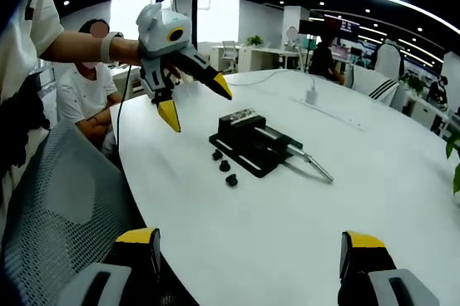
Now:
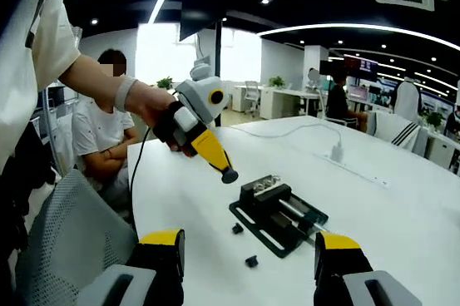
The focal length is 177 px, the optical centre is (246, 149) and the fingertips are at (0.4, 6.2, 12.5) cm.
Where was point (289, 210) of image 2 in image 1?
[264, 135]
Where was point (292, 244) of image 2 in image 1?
[269, 167]
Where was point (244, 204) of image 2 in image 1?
[222, 134]
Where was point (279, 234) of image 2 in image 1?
[257, 158]
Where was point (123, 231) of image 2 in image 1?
[112, 174]
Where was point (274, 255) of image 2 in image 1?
[252, 175]
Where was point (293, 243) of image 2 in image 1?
[270, 166]
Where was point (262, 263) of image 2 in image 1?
[241, 181]
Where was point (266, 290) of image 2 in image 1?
[246, 204]
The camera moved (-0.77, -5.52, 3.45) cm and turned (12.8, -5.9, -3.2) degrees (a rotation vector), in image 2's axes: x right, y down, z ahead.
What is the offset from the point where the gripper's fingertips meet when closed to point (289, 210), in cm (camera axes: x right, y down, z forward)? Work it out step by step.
In image 1: (264, 135)
Lens distortion: too large to triangulate
Depth by eye: about 28.3 cm
Right of the camera: about 7.4 cm
Down from the camera: about 10.5 cm
From the fingertips = (right, down, depth) - fingertips = (7.4, 10.5, 28.3) - (0.4, 6.2, 12.5) = (7.0, 4.3, 15.8) cm
Between the fingers? no
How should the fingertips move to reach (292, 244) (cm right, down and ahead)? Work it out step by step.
In image 1: (269, 167)
Lens distortion: too large to triangulate
Depth by eye: about 24.1 cm
Right of the camera: about 7.2 cm
Down from the camera: about 14.9 cm
From the fingertips = (right, down, depth) - fingertips = (7.2, 14.9, 24.1) - (0.4, 6.2, 12.5) = (6.8, 8.7, 11.6) cm
Between the fingers? no
